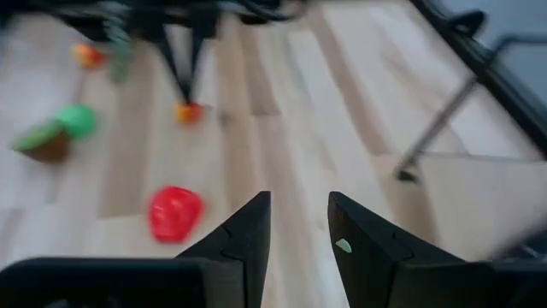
Which side of the image, left or right, is nearer to the smaller orange-yellow fruit at x=88, y=56?

Left.

From the camera's view, which side of the red toy fruit at x=175, y=205 should I push, right or left, to slide it toward the smaller orange-yellow fruit at x=88, y=56?

Right.

